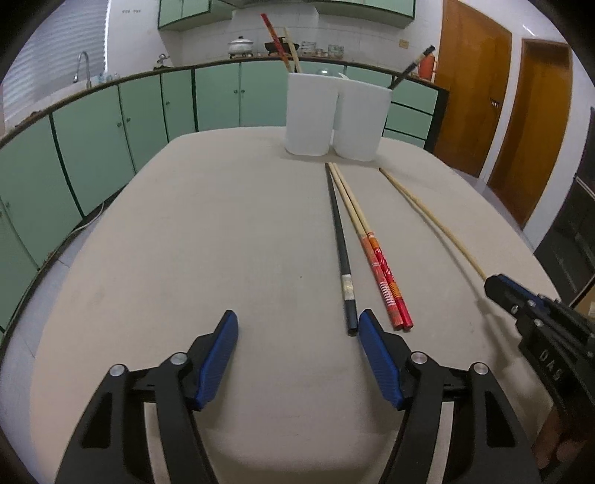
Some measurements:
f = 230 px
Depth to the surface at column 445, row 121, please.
1672 millimeters
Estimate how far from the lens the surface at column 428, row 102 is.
1239 millimeters
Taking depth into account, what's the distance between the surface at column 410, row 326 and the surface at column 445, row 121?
2539 millimeters
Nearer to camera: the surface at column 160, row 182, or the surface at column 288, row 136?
the surface at column 160, row 182
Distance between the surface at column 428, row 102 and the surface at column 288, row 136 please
1692 millimeters
